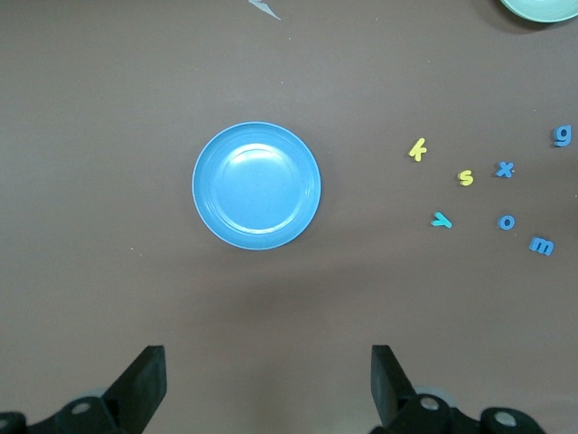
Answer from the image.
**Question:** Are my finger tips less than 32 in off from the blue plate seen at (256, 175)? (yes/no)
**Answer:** Yes.

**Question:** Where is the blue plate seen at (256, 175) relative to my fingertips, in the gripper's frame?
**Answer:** Left 1.9 in, up 3.9 in, forward 15.8 in.

